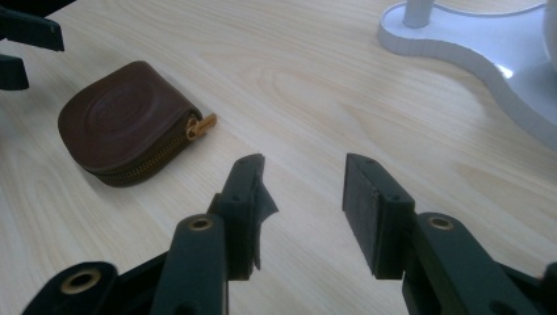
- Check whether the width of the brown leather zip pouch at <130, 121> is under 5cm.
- No.
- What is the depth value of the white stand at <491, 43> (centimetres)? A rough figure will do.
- 20cm.
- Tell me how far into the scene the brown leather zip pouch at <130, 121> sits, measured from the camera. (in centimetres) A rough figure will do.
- 20cm.
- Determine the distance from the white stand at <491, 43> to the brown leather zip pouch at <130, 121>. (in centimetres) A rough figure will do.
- 26cm.
